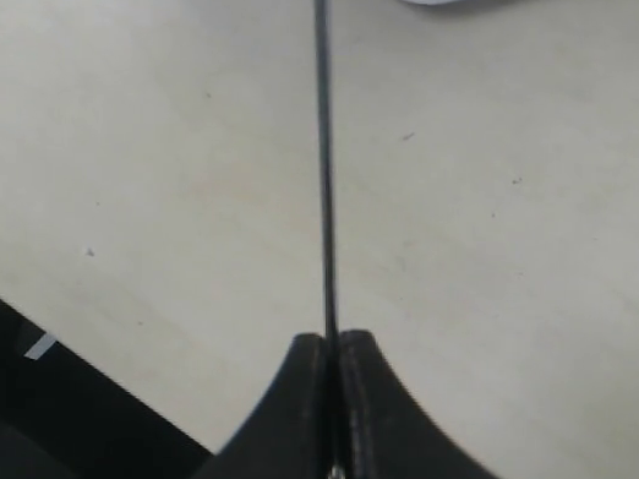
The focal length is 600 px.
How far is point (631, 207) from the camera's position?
0.630ft

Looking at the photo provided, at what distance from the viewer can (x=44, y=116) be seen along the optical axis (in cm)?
25.4

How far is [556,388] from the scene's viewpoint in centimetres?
21.5

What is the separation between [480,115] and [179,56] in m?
0.114

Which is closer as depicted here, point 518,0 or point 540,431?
point 518,0

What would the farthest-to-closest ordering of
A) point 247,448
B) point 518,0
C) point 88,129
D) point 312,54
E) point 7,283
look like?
point 7,283 → point 88,129 → point 312,54 → point 518,0 → point 247,448

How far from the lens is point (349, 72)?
209mm

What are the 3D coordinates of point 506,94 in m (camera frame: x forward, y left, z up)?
(0.195, -0.061, 0.047)

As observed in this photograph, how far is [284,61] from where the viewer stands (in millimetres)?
216

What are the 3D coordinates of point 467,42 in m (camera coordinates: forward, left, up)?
(0.195, -0.048, 0.064)

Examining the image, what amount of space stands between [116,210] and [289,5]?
0.111 metres

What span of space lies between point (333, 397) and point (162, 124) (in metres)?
0.165

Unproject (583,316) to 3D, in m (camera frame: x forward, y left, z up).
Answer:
(0.205, -0.089, -0.026)

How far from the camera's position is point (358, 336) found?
11.5 centimetres

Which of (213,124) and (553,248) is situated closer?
(553,248)

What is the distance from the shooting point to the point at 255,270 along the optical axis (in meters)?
0.241

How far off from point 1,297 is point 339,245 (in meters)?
0.169

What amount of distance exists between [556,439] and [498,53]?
137 mm

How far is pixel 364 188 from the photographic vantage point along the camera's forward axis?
0.218 m

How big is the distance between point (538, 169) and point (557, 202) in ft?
0.042

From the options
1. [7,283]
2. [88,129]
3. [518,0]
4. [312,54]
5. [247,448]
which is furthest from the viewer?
[7,283]

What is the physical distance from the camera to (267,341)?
0.248 meters

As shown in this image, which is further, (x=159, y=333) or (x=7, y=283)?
(x=7, y=283)
